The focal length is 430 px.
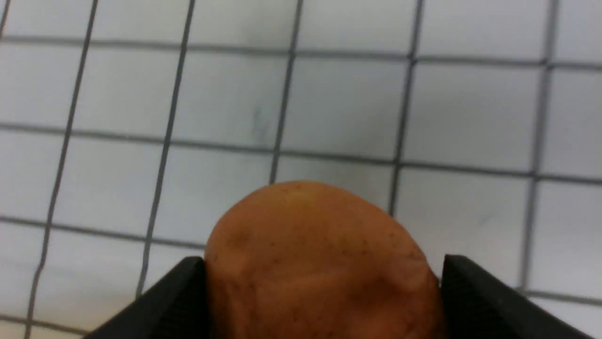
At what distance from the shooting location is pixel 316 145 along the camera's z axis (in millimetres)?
163

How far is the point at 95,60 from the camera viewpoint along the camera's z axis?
0.185 meters

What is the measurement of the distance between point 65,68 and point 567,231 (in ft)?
0.686

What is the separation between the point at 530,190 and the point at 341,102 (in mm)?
73

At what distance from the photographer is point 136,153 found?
0.577 feet

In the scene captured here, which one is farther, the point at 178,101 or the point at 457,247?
the point at 178,101

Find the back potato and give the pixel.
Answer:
(314, 245)

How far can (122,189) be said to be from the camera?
6.88 inches

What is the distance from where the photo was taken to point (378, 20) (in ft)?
0.539

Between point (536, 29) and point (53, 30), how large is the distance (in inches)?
7.88

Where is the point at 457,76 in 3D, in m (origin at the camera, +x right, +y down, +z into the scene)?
(0.054, -0.037, 0.156)

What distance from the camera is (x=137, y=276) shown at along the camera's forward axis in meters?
0.169

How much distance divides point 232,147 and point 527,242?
0.112m

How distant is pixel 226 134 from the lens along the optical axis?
17.0cm

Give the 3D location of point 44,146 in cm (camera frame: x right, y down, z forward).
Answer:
(-11.4, -1.3, 18.4)

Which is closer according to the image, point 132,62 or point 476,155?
point 476,155

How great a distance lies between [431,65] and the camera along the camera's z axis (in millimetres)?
158
